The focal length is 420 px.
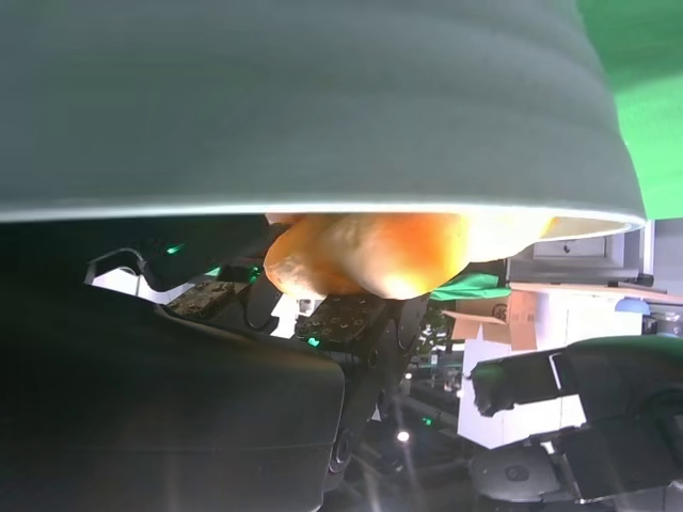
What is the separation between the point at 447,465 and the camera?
15.991ft

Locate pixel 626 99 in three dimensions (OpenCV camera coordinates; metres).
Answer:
(0.152, -0.084, 0.222)

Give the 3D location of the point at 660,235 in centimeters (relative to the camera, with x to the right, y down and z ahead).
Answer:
(153.4, -9.6, 200.5)

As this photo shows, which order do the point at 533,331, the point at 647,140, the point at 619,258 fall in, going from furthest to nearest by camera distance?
1. the point at 533,331
2. the point at 619,258
3. the point at 647,140

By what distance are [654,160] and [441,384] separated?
19.603ft

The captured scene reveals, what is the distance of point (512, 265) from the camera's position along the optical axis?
2253 mm

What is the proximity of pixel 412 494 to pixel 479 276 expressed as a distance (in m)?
3.86

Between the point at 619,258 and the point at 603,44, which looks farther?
the point at 619,258

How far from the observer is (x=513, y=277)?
2254 mm

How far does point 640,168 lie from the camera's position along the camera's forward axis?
1.072 ft

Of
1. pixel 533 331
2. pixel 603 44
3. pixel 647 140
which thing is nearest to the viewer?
pixel 603 44

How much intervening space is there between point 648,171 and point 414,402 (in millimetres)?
6079

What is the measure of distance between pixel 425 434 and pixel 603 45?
6.37 meters

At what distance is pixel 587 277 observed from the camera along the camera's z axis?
1.94 metres

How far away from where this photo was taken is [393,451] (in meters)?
5.28

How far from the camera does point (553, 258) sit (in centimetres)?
207.4

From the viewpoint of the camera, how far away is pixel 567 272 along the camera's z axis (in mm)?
2012

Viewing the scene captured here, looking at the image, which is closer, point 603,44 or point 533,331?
point 603,44

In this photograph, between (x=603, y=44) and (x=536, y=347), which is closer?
(x=603, y=44)

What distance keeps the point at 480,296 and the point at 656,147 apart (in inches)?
39.40

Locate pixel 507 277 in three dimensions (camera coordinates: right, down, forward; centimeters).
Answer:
(50.6, 7.3, 130.4)

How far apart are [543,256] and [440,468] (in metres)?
3.67

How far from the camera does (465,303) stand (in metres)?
2.39
